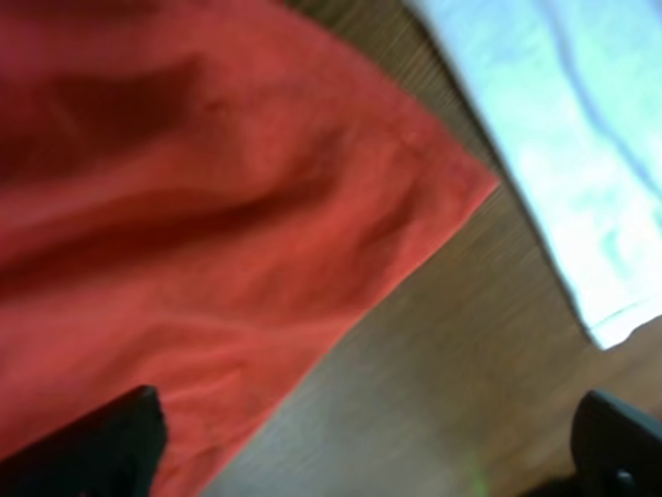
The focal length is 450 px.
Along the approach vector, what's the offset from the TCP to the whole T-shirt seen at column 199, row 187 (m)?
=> Around 0.11 m to go.
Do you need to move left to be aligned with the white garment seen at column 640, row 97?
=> No
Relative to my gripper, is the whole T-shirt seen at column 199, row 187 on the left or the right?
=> I'd say left.
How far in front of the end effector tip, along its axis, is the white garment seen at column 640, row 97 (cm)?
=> It's 11 cm.
